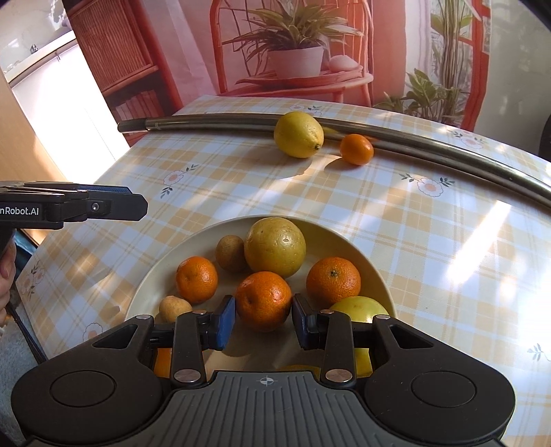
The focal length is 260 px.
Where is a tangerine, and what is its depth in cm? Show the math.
Location: (196, 273)
Opposite edges: (189, 257), (203, 301)
Apparent size = sqrt((203 - 189)**2 + (301 - 257)**2) = 46 px
True size ~ 3.5 cm
Depth = focal length * true size / apparent size = 260 * 3.5 / 46 = 19.8 cm
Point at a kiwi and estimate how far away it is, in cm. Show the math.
Location: (230, 249)
Opposite edges: (227, 235), (233, 272)
Apparent size = sqrt((233 - 227)**2 + (272 - 235)**2) = 37 px
True size ~ 3.0 cm
Depth = focal length * true size / apparent size = 260 * 3.0 / 37 = 21.1 cm
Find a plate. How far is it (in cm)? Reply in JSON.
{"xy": [249, 351], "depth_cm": 17.0}
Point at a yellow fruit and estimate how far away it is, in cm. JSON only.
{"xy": [297, 132], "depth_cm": 26.5}
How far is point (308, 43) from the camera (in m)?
0.487
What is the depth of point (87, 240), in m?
0.292
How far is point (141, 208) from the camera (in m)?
0.164
